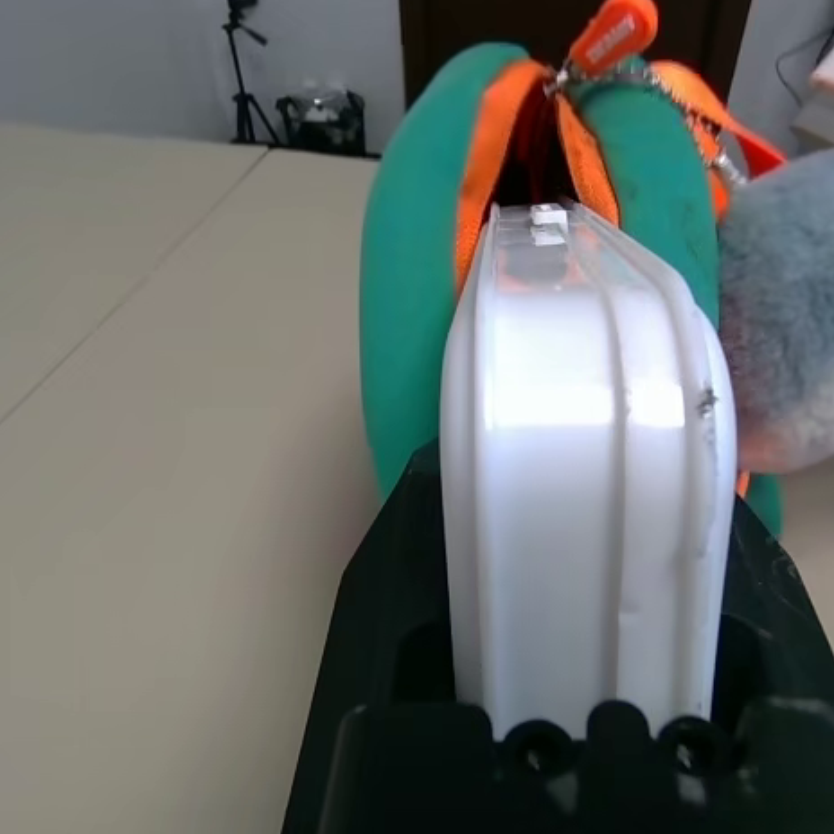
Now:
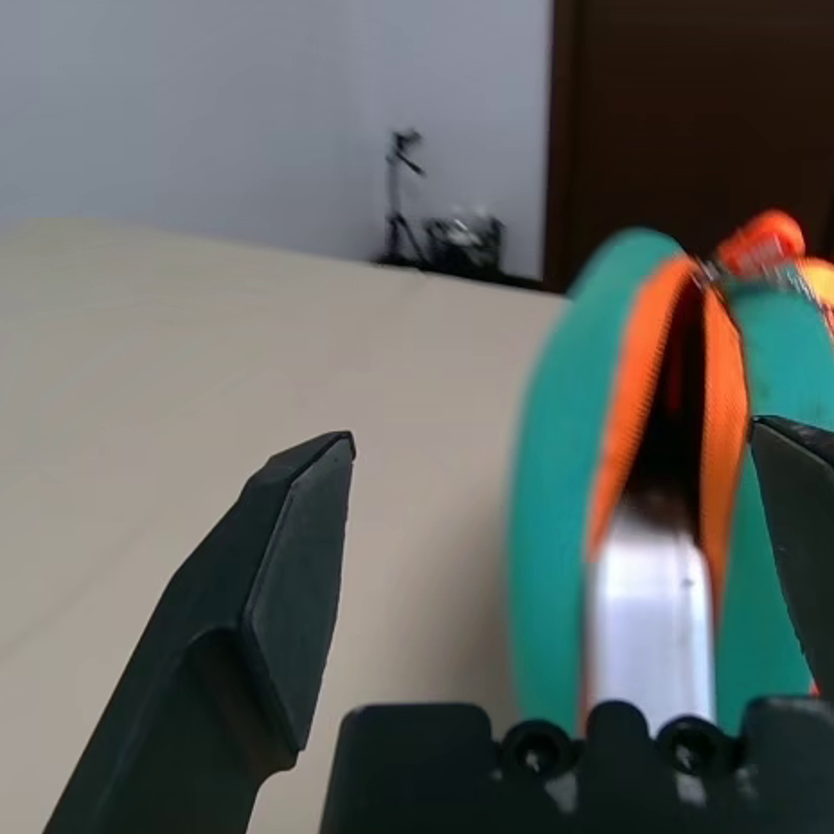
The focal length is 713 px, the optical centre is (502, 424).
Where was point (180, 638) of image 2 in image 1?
on the gripper
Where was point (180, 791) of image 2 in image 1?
on the gripper
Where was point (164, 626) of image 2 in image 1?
on the gripper
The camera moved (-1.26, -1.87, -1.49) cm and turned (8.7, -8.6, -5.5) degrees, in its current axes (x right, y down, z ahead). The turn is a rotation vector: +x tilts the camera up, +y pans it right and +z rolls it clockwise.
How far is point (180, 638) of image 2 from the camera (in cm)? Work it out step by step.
In image 1: it moves with the camera, so can't triangulate
Depth: about 7.4 cm
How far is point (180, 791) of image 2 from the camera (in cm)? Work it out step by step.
In image 1: it moves with the camera, so can't triangulate
Depth: about 7.0 cm
